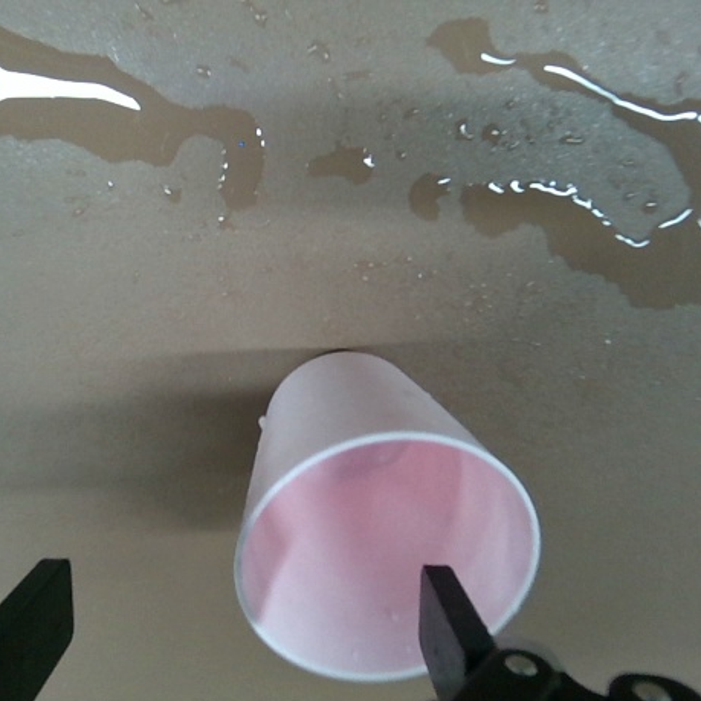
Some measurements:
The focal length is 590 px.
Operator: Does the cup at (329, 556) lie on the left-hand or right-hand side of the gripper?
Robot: right
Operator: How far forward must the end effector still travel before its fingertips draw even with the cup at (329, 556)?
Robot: 3.3 centimetres
